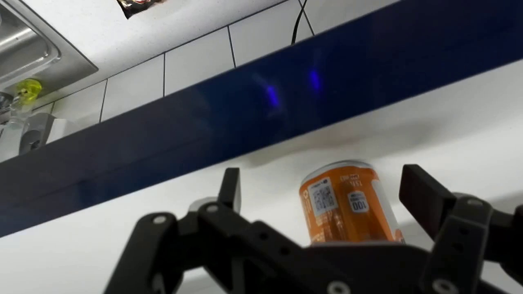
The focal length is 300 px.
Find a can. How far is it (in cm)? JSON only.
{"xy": [347, 209], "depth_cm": 17.7}
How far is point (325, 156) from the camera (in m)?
0.188
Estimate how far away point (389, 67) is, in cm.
17.1
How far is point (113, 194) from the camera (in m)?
0.192
